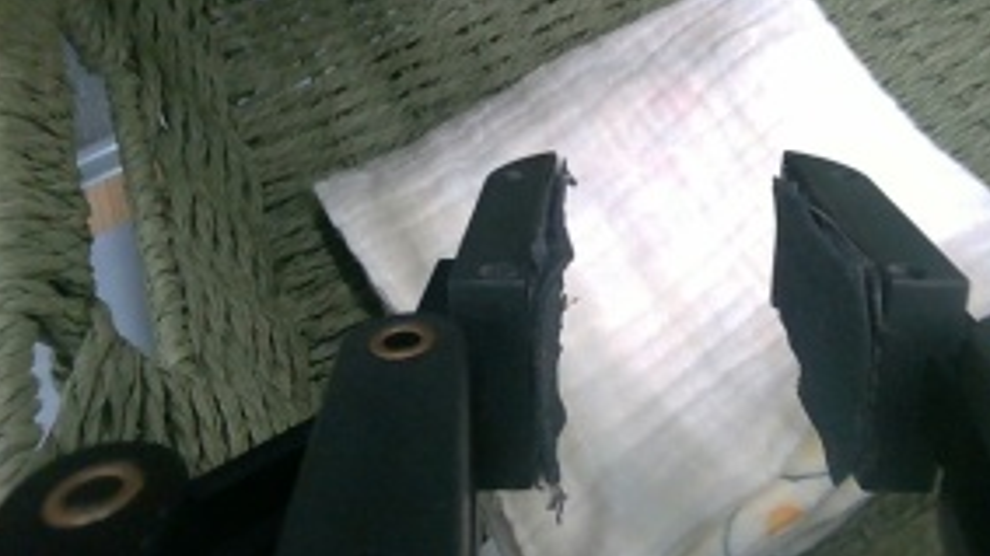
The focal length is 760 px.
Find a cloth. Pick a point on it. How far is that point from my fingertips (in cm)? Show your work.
Where the fingertips would meet: at (664, 215), depth ~ 11.2 cm
Cloth: at (687, 187), depth ~ 20.1 cm
Ahead = object depth - fingertip depth = 20.1 - 11.2 = 8.9 cm
Right of the fingertips ~ 1.3 cm
Down from the fingertips ~ -0.2 cm
Straight-line distance = sqrt(ahead**2 + right**2 + down**2) = sqrt(8.9**2 + 1.3**2 + (-0.2)**2) = 9.0 cm
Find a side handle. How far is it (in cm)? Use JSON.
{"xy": [29, 225], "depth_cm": 10.2}
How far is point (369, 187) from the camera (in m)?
0.20
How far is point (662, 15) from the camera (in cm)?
22.9
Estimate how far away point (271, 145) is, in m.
0.24
